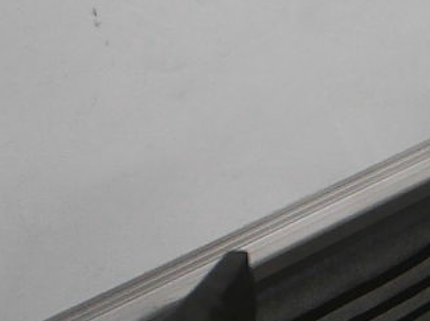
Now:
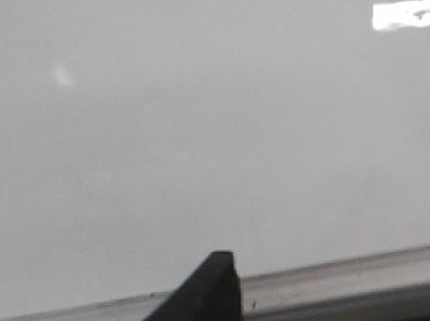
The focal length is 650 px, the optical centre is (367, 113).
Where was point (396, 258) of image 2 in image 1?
[94, 305]
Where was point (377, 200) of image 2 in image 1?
[49, 252]
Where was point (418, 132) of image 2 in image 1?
[79, 163]
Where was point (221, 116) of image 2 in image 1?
out of view
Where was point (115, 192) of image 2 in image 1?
out of view
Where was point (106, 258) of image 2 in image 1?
out of view
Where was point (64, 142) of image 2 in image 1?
out of view
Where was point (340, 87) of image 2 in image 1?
out of view
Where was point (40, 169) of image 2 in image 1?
out of view
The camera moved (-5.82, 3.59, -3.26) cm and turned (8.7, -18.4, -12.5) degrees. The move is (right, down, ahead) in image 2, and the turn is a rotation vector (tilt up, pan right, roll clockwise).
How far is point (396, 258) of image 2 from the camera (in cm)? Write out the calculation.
Match in image 1: (94, 305)
Lens distortion: small
Without the rotation = (94, 305) rotated by (-8.7, 18.4, 12.5) degrees = (265, 355)
Disparity in x = 265 − 396 = -131 px
Pixels from centre = 265 − 367 = -102 px
Depth = (focal length × move right − pixels from centre × move ahead) ÷ disparity = (650 × (-5.82) − (-102) × (-3.26)) ÷ (-131) = (-3783 − 332.52) ÷ (-131) = -4115.52 ÷ (-131) = 31.4 cm
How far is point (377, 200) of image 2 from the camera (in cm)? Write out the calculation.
Match in image 1: (49, 252)
Lens distortion: small
Without the rotation = (49, 252) rotated by (-8.7, 18.4, 12.5) degrees = (241, 292)
Disparity in x = 241 − 377 = -136 px
Pixels from centre = 241 − 367 = -126 px
Depth = (focal length × move right − pixels from centre × move ahead) ÷ disparity = (650 × (-5.82) − (-126) × (-3.26)) ÷ (-136) = (-3783 − 410.76) ÷ (-136) = -4193.76 ÷ (-136) = 30.8 cm
